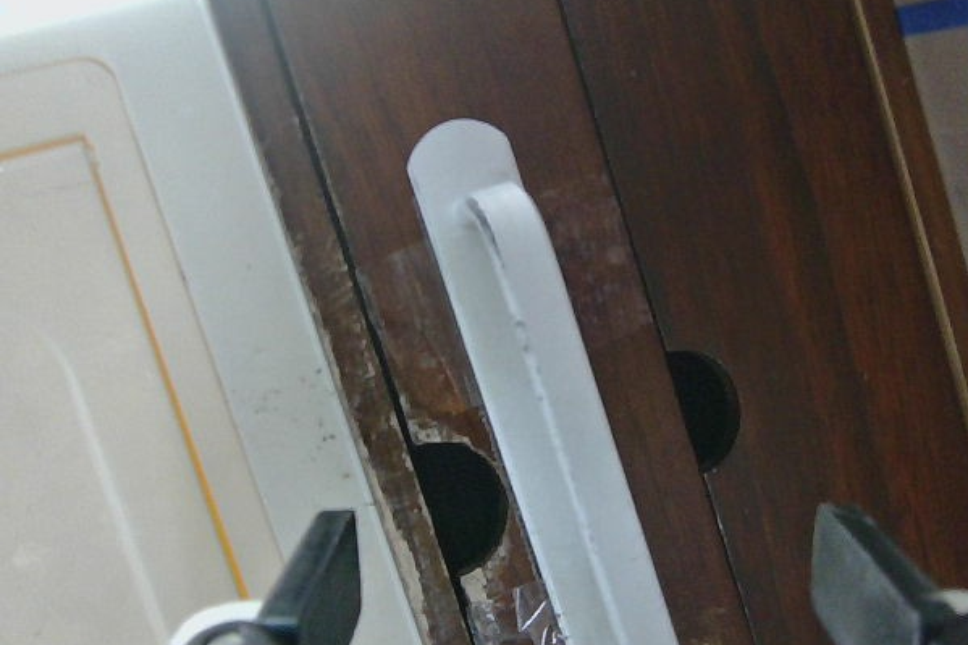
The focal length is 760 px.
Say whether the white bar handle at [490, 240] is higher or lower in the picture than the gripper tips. Higher.
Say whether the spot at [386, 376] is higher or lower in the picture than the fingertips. Higher.
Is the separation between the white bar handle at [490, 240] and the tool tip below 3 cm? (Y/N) N.
